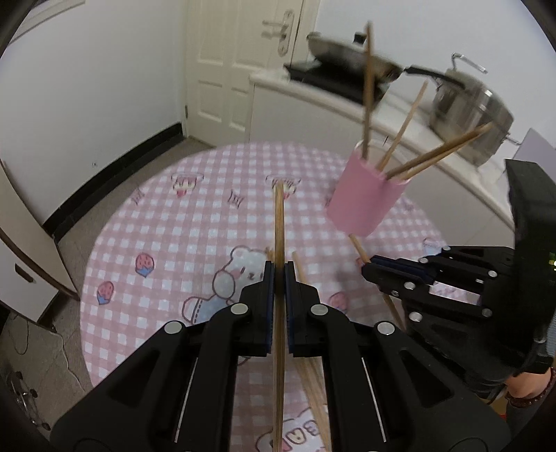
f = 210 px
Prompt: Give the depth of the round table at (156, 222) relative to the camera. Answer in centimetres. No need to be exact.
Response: 25

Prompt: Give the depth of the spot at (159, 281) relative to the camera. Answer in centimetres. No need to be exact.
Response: 20

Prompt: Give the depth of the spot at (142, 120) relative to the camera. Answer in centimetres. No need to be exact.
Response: 121

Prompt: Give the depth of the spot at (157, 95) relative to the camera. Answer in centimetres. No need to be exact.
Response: 118

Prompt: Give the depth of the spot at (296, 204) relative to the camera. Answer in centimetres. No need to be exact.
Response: 31

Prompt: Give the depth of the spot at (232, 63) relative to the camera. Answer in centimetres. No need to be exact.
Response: 99

